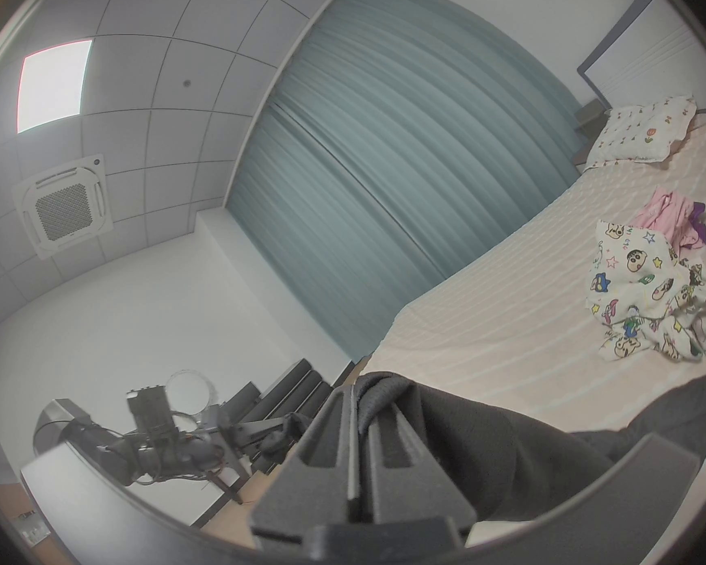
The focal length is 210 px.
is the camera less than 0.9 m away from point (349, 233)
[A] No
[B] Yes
[A]
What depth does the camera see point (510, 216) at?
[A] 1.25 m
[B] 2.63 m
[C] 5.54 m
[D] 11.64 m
[A]
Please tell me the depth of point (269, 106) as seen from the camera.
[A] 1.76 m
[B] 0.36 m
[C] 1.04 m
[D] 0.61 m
[A]
